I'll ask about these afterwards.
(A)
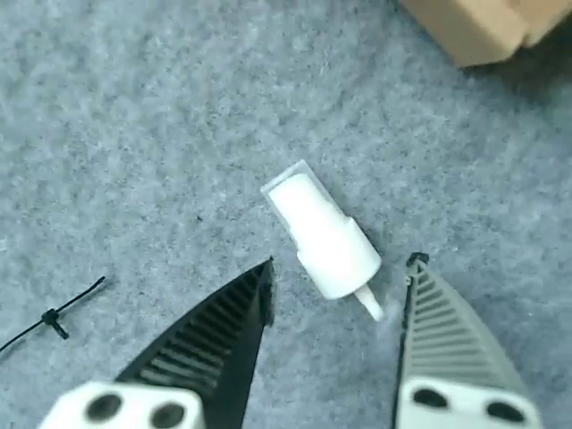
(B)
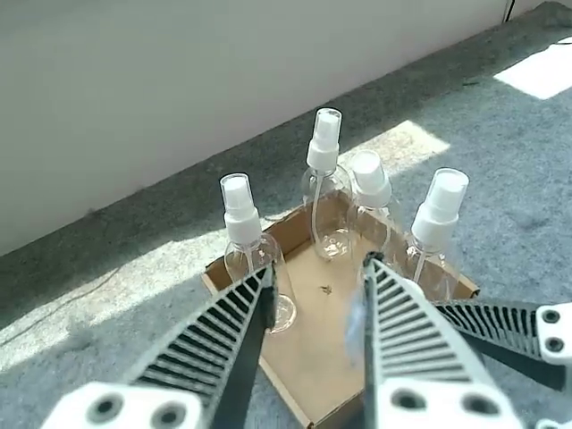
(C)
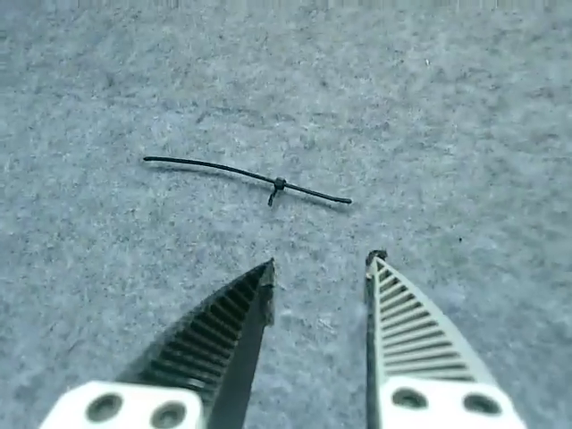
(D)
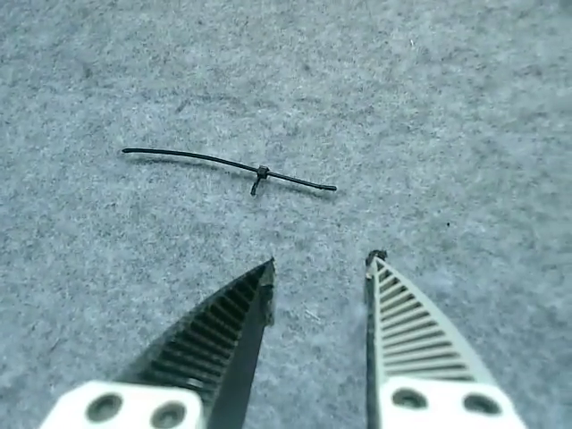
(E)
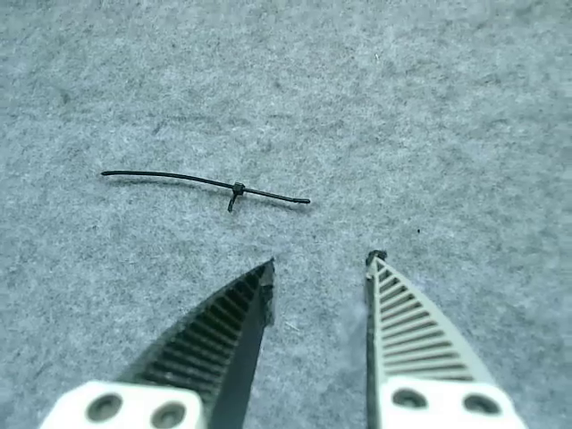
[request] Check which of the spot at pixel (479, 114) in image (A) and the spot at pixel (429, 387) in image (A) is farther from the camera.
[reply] The spot at pixel (479, 114) in image (A).
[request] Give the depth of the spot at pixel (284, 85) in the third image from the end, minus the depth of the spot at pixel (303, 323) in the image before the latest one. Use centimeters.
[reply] 4.7 cm.
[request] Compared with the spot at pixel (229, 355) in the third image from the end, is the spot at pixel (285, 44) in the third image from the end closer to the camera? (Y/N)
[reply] N.
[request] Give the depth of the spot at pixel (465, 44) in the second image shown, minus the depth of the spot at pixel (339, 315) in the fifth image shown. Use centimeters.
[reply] 33.7 cm.
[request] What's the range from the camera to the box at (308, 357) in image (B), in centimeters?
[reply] 28.9 cm.
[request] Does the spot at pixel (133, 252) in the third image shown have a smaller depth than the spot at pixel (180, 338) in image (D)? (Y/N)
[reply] N.
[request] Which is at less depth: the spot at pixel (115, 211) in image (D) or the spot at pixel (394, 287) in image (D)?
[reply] The spot at pixel (394, 287) in image (D).
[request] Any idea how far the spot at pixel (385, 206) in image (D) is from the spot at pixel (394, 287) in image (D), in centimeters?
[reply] 6.0 cm.
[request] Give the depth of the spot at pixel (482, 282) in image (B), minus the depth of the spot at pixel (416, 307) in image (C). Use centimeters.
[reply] 19.4 cm.
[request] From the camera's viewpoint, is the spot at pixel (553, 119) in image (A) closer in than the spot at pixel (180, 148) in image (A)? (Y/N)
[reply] Y.
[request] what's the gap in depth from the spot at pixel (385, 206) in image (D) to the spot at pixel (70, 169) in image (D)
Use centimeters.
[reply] 4.3 cm.
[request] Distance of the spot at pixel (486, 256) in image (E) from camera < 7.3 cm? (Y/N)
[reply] N.
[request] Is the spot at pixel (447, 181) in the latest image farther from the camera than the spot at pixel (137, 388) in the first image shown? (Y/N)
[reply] Y.
